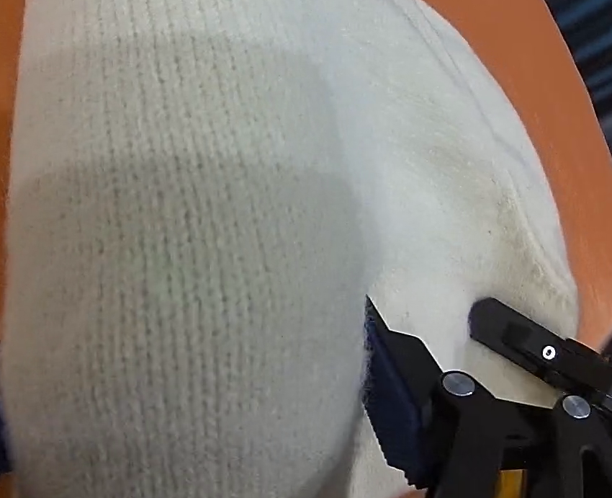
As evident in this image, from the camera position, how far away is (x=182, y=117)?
0.234 ft

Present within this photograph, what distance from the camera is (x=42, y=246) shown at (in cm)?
6.5

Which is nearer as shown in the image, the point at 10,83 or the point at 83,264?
the point at 83,264

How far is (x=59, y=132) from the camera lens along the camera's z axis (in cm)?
6.9

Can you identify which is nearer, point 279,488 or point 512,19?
point 279,488

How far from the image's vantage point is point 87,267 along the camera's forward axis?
63mm

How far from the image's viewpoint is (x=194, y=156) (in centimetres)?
7.0

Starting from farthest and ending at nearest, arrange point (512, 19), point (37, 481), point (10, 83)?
point (512, 19)
point (10, 83)
point (37, 481)

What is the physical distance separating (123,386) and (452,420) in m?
0.06

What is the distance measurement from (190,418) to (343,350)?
1.31 inches

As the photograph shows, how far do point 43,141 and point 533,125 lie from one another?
494 millimetres

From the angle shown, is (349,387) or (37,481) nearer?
(37,481)

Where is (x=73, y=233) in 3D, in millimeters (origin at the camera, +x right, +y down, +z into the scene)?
(-37, -2, 65)

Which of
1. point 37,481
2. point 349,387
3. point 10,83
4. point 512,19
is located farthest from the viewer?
point 512,19

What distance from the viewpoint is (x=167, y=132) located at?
0.229 ft

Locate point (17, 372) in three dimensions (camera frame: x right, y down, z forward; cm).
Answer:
(-4.8, 2.3, 6.3)

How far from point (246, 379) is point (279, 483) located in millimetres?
21

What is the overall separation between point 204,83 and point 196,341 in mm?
45

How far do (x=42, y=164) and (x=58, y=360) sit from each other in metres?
0.04

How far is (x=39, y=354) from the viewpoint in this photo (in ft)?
0.20

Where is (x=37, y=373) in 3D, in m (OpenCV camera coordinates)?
(-0.042, 0.022, 0.062)

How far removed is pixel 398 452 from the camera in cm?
8.1

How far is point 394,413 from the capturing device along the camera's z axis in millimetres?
85
